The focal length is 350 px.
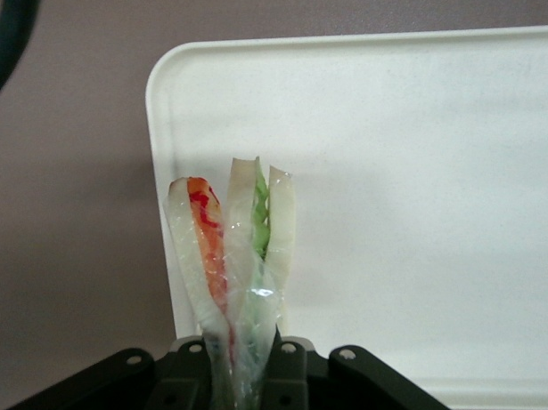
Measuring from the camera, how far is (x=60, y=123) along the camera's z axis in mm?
233

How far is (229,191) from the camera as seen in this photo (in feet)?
0.508

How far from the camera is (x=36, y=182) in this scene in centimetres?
24.5

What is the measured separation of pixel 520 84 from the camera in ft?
0.696

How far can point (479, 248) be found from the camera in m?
0.240

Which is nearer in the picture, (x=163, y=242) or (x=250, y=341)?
(x=250, y=341)

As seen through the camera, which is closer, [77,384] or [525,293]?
[77,384]

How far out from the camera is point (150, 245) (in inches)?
9.94

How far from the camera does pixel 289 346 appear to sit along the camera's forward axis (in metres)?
0.118

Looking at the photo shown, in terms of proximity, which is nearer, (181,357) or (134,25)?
(181,357)

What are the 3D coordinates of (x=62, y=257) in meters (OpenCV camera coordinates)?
(-0.160, 0.040, 0.259)

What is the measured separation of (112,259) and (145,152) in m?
0.086

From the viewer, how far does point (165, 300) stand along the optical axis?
263mm

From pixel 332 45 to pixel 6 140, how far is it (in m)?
0.229

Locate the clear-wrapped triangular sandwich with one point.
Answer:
[237, 260]

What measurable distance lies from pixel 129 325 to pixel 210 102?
0.605ft

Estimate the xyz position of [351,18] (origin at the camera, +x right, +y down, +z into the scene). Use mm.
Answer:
(46, -112, 207)

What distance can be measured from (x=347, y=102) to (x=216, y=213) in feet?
0.404
